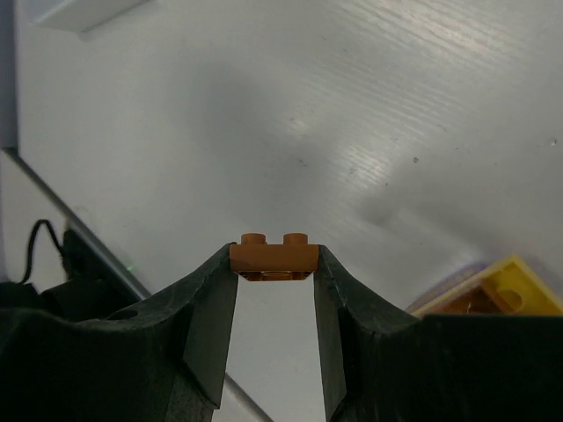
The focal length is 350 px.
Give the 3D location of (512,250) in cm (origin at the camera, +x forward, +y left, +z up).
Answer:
(17.9, -11.7, -2.1)

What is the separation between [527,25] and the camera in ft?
0.504

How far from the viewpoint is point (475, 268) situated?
0.191 metres

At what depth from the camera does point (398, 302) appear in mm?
223

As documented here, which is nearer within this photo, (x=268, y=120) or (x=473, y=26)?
(x=473, y=26)

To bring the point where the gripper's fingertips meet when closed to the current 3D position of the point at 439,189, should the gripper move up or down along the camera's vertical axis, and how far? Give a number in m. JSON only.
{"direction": "up", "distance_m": 0.030}

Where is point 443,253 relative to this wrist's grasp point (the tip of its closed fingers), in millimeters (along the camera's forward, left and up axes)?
(50, -95, -7)

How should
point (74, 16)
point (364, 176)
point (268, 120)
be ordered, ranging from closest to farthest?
point (364, 176) < point (268, 120) < point (74, 16)

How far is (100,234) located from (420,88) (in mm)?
402

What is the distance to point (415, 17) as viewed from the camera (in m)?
0.178

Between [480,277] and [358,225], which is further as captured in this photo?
[358,225]

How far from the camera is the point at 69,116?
401 mm

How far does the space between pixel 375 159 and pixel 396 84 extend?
1.72 inches

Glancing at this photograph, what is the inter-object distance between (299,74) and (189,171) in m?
0.138

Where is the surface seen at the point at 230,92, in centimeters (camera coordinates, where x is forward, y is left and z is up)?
(25.8, 4.3, 8.7)

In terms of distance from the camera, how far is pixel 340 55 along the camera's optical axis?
205 mm

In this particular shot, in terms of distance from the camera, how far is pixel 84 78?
0.364 meters

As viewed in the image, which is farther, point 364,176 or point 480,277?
point 364,176

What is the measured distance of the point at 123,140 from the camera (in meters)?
0.351

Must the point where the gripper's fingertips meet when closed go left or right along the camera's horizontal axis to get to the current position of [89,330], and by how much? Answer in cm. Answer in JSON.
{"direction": "left", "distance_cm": 1.9}

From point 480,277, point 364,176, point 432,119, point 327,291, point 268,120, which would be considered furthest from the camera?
point 268,120

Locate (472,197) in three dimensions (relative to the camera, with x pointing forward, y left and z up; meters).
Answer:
(0.184, -0.099, 0.006)

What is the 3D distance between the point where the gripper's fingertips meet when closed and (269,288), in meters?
0.145

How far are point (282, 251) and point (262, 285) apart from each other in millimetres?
172

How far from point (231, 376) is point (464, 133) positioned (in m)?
0.307

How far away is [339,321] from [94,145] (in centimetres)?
40.0

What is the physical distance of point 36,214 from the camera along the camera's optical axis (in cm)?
51.0
